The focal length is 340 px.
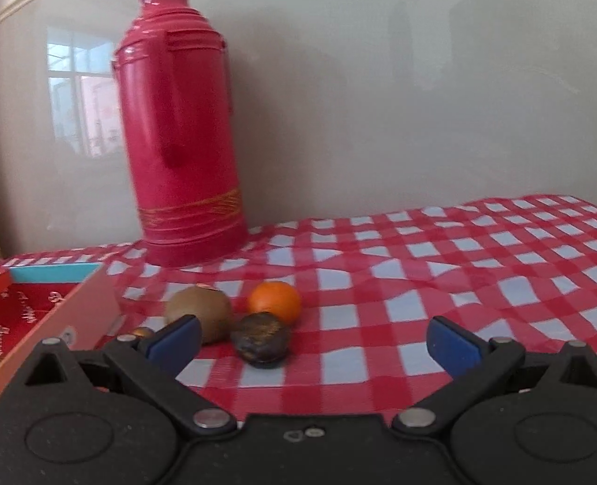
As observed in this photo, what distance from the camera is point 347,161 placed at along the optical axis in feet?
1.70

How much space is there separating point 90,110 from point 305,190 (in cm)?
40.6

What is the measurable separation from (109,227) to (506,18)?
0.79 metres

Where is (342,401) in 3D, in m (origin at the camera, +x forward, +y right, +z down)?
(0.195, 0.026, 0.097)

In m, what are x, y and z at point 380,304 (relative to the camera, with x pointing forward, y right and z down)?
(0.289, 0.070, 0.053)

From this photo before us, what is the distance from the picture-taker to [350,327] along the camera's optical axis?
266mm

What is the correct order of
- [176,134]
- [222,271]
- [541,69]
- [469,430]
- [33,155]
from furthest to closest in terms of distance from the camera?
[33,155] → [541,69] → [222,271] → [176,134] → [469,430]

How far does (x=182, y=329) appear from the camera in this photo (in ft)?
0.38

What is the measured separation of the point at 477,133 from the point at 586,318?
377mm

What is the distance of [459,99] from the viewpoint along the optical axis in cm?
47.4

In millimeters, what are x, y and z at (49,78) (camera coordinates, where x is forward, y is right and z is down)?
(474, -474, -302)

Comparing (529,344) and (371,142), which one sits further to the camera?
(371,142)

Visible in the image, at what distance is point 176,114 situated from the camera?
0.34m

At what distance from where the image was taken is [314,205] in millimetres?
540

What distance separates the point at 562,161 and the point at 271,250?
1.787ft

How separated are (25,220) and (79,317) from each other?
52.4 centimetres

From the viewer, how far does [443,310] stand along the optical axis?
0.26 m

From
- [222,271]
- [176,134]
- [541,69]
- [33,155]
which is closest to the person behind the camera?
[176,134]

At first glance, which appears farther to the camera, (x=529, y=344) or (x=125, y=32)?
(x=125, y=32)

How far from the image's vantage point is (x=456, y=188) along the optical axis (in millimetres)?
521

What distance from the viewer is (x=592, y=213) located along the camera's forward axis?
1.294ft

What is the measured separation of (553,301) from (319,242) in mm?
279
